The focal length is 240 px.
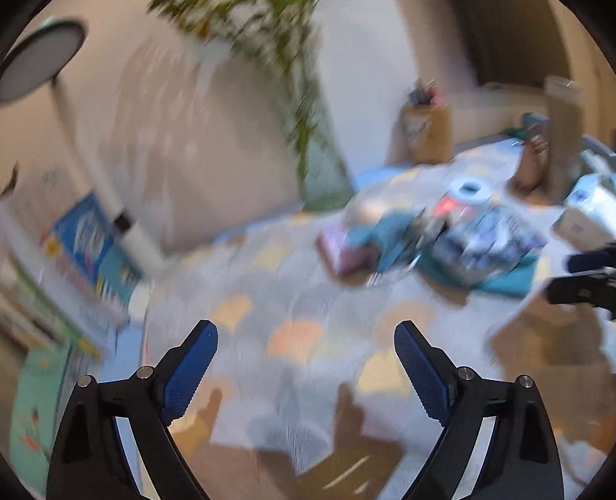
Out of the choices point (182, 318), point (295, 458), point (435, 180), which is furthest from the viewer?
point (435, 180)

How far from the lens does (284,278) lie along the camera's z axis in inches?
10.78

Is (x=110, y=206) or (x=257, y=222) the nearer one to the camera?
(x=110, y=206)

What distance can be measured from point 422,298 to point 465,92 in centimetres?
54.6

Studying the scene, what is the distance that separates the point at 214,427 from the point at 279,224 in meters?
0.303

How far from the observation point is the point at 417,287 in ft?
0.687

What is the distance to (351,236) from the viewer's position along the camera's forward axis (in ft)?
0.816

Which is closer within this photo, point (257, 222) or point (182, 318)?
point (182, 318)

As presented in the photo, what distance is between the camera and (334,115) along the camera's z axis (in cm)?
37.1

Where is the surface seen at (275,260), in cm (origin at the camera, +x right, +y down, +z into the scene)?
(-4.2, 1.3, 30.6)

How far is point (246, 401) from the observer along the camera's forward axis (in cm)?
16.7

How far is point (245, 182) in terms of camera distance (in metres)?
0.394

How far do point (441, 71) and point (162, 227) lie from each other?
66.1 cm

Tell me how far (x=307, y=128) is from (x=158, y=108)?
24.2 cm

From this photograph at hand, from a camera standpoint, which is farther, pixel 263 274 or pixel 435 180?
pixel 435 180

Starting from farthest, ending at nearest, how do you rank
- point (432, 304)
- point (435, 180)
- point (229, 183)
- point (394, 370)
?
point (229, 183)
point (435, 180)
point (432, 304)
point (394, 370)

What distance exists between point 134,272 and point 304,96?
16.92 inches

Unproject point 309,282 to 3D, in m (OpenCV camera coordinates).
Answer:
(0.002, 0.035, 0.259)

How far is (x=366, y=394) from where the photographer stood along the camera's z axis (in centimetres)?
15.0

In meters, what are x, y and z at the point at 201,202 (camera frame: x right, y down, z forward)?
(-0.185, -0.084, 0.386)

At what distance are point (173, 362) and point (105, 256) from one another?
38.1cm

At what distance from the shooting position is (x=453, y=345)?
154 mm

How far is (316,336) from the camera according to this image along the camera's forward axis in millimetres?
203
